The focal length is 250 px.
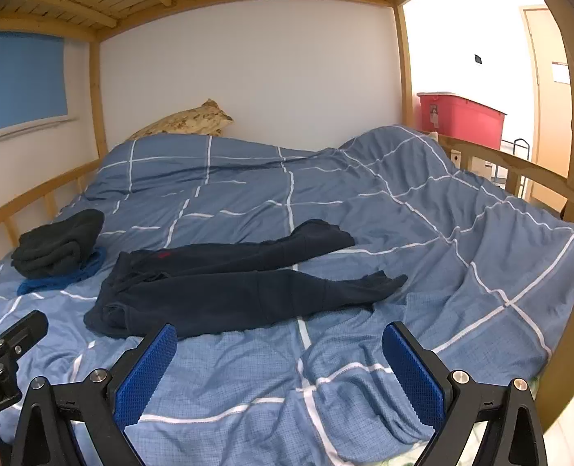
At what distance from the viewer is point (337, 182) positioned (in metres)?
0.814

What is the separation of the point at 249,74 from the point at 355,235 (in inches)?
45.13

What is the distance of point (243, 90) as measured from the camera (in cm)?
121.7

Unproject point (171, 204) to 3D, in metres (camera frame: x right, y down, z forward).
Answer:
(-0.350, -0.091, 0.709)

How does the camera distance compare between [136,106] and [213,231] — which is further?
[136,106]

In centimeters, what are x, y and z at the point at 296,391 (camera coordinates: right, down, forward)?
(1.1, 15.7, 21.5)

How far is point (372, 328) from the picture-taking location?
27.5 centimetres

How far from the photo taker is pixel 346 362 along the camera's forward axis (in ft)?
0.755

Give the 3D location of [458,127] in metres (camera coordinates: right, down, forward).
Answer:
(0.878, -0.550, 0.987)

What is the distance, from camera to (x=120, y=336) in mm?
278

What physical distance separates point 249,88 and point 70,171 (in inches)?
42.36

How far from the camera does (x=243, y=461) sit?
0.144m

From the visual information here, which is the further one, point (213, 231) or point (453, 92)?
point (453, 92)

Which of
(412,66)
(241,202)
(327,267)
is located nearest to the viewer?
(327,267)

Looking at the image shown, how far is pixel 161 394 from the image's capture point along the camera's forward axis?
199mm

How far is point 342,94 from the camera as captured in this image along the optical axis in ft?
4.110

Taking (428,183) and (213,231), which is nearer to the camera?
(213,231)

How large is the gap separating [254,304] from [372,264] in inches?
8.86

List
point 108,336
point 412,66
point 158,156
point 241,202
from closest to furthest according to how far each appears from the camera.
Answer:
point 108,336
point 241,202
point 158,156
point 412,66

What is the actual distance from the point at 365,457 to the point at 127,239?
2.204 ft

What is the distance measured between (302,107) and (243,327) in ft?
4.178

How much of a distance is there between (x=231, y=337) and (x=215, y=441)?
15.0cm

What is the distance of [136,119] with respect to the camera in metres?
1.215
